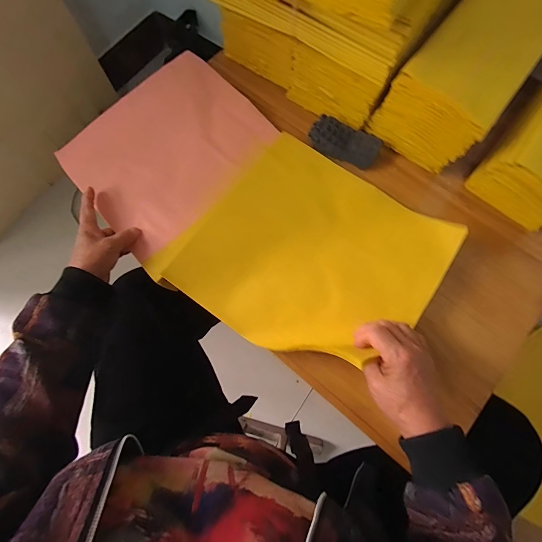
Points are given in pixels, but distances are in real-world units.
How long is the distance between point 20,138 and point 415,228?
975 millimetres

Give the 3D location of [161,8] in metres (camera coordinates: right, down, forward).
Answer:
(-0.361, -0.861, 1.039)

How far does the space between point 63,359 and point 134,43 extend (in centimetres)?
103.0

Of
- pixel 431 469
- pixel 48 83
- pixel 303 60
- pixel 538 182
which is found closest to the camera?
pixel 431 469

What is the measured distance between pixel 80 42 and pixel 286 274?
2.759 ft

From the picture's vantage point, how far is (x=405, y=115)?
0.451m

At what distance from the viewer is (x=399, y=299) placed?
0.423 metres

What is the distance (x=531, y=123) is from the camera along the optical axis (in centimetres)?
42.8

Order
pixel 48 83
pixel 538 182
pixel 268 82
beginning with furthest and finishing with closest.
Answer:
pixel 48 83
pixel 268 82
pixel 538 182

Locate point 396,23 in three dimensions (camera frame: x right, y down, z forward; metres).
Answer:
(0.145, -0.287, 0.366)

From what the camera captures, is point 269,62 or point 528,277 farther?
point 269,62

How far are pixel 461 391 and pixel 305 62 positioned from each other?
0.523m

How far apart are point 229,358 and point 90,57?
0.872m

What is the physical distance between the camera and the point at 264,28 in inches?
18.56

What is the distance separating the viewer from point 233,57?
558 millimetres

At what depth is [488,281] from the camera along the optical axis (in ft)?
1.485

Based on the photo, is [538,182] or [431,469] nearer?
[431,469]

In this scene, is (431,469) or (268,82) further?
(268,82)

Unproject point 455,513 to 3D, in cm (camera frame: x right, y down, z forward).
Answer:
(15.4, 20.2, 26.4)

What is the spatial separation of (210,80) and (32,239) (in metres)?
0.831

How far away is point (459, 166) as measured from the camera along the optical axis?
0.523 m

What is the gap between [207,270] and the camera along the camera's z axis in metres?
0.443

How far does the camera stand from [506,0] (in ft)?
1.369
